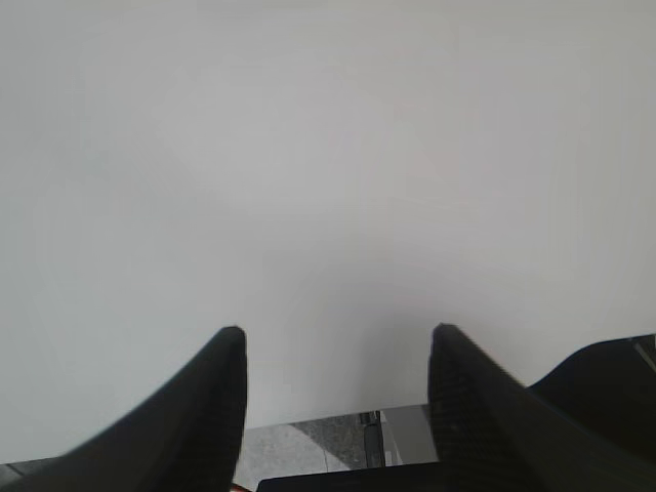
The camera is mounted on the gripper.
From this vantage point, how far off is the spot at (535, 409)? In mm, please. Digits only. 82
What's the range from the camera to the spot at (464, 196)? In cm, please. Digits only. 33.4
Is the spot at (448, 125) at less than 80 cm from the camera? Yep
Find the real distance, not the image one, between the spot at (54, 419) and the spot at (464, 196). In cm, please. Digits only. 31.3
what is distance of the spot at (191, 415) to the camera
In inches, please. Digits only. 3.2
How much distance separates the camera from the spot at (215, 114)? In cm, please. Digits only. 33.9
